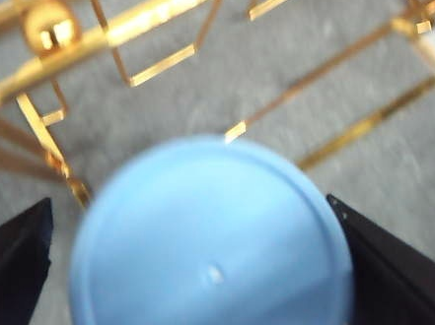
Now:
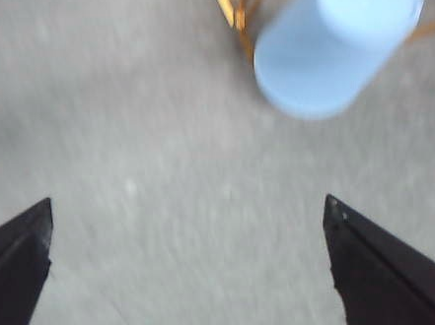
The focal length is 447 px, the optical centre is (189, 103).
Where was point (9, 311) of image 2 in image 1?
on the gripper
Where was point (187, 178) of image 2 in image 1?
out of view
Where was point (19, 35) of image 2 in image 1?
out of view
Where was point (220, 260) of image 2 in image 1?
out of view
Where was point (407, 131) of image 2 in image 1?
hidden
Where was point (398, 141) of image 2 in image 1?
hidden
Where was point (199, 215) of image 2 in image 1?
out of view
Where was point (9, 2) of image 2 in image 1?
out of view
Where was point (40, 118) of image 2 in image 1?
out of view
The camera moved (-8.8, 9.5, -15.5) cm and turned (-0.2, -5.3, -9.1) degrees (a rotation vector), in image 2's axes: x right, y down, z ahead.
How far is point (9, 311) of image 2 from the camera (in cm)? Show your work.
In image 1: it moves with the camera, so can't triangulate
Depth ≈ 9.8 cm
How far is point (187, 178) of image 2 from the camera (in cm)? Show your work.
In image 1: out of view, so can't triangulate
Depth ≈ 36.4 cm
